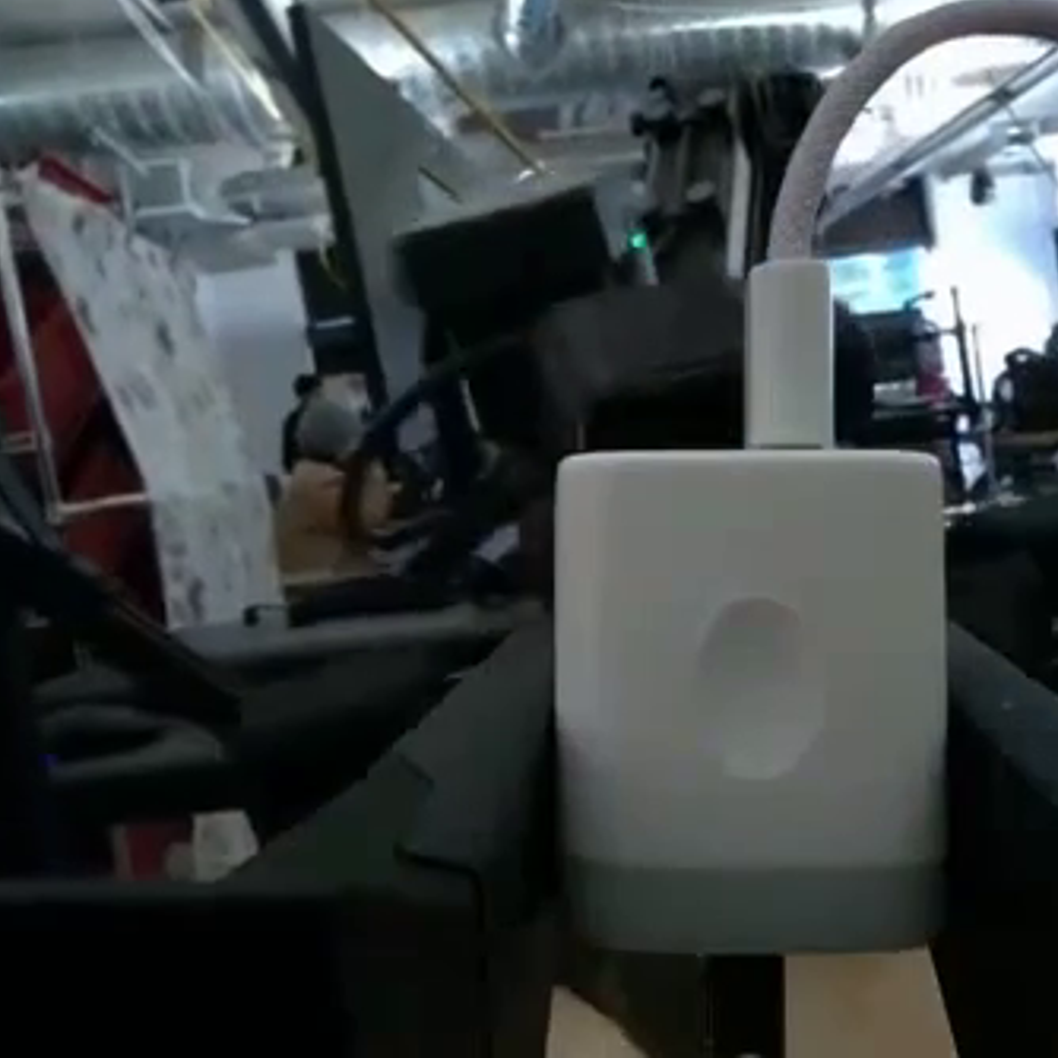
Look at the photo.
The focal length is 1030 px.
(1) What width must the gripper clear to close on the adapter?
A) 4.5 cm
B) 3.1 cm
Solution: B)
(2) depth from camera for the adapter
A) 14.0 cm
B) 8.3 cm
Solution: B)
